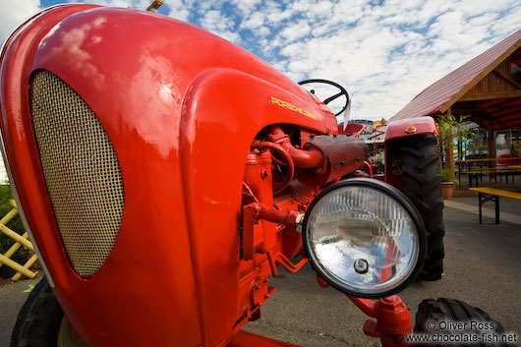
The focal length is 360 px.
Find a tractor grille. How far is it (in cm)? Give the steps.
Position in the image: (78, 171)
Edges: (50, 73), (99, 267)
Span in the image = √((99 - 50)² + (267 - 73)²) = 200 px
Physical span ≈ 30.7 cm
Distance = focal length · physical span / span in the image = 360 · 30.7 / 200 = 55.3 cm
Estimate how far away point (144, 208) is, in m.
0.53
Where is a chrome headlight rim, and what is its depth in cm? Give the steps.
Position in the image: (398, 200)
Edges: (303, 244), (424, 227)
Span in the image = √((424 - 303)² + (244 - 227)²) = 122 px
Physical span ≈ 18.5 cm
Distance = focal length · physical span / span in the image = 360 · 18.5 / 122 = 54.6 cm
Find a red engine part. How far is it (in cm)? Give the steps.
Position in the image: (335, 156)
Edges: (297, 177), (364, 143)
Span in the image = √((364 - 297)² + (177 - 143)²) = 75 px
Physical span ≈ 20.2 cm
Distance = focal length · physical span / span in the image = 360 · 20.2 / 75 = 97.0 cm
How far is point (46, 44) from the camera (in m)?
0.56
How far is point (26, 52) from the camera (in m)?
0.57
